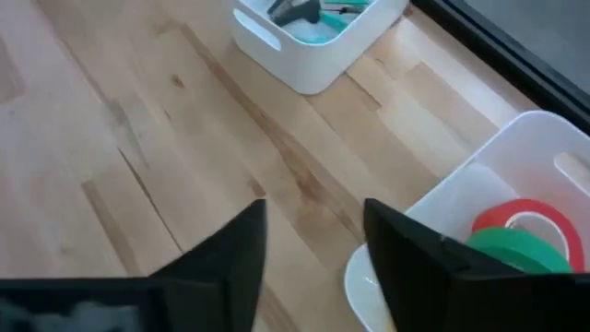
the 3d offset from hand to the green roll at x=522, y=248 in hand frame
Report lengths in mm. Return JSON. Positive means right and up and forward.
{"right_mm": 125, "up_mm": -52, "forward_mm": 52}
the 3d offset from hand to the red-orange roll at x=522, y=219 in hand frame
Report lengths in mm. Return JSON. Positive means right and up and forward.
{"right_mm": 150, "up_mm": -53, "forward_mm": 87}
